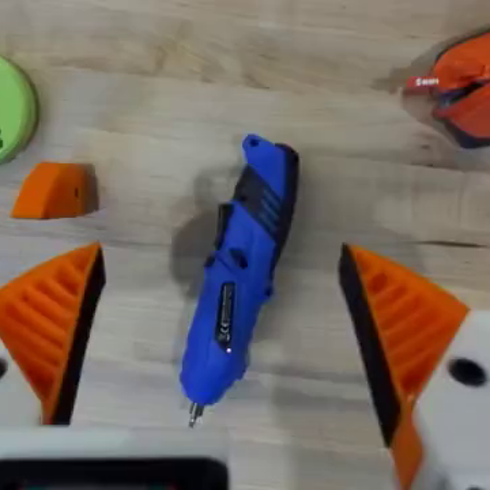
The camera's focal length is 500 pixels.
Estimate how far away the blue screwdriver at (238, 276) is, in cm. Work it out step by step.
Actual size ~ 19.7 cm
Edges: (206, 405), (273, 144)
Size in pixels = sqrt((273 - 206)**2 + (405 - 144)**2) = 269 px
Distance = focal length * actual size / size in pixels = 500 * 19.7 / 269 = 36.6 cm
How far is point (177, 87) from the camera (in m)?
0.387
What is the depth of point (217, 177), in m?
0.392
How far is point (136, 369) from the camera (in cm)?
40.6
